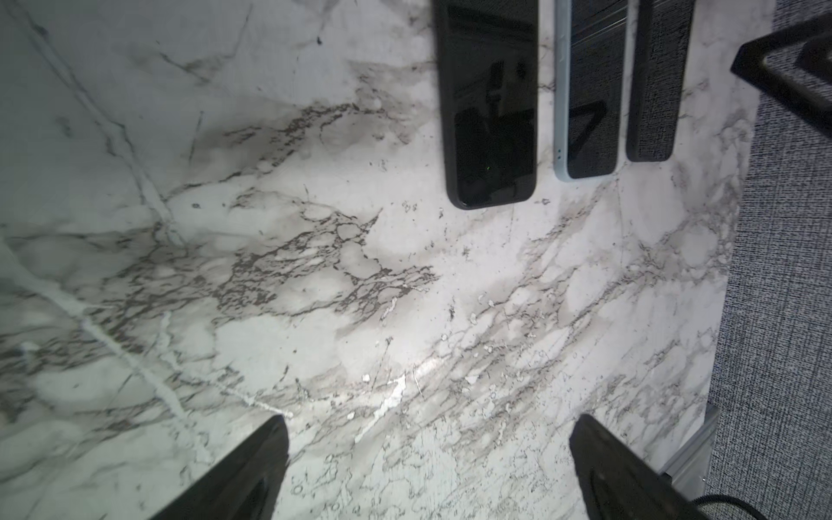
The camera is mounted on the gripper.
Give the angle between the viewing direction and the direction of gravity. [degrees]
approximately 29°
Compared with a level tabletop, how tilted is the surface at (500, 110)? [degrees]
approximately 2°
